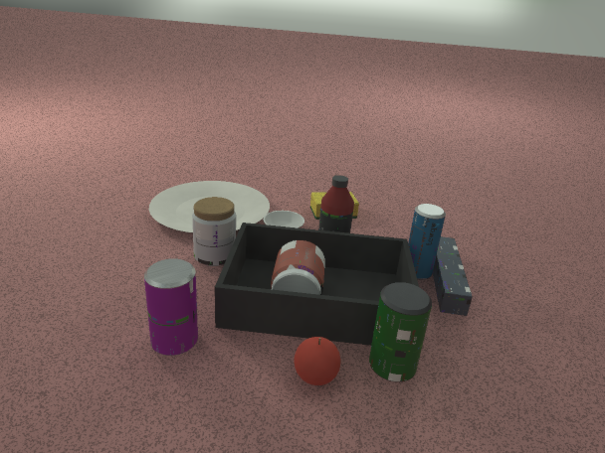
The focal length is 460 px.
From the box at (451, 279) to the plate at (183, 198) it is 618 millimetres.
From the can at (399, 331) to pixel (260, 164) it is 820 millimetres.
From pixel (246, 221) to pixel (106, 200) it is 338 millimetres.
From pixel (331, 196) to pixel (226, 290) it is 288 millimetres.
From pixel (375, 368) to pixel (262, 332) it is 174 millimetres.
